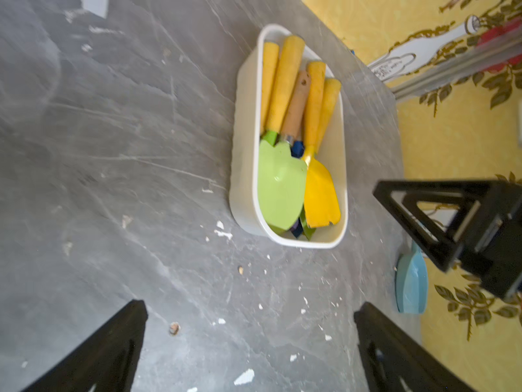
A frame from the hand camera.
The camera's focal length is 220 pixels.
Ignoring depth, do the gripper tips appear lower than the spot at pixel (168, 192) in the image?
Yes
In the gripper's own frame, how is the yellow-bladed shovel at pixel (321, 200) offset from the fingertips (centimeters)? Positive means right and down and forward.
(10.2, 5.4, 19.2)
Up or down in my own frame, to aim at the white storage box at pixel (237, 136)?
up
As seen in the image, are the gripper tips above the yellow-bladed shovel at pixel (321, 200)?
No
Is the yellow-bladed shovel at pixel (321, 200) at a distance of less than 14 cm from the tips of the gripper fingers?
No
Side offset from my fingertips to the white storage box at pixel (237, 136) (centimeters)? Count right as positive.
-0.8
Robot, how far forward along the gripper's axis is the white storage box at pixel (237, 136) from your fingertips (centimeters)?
19.6
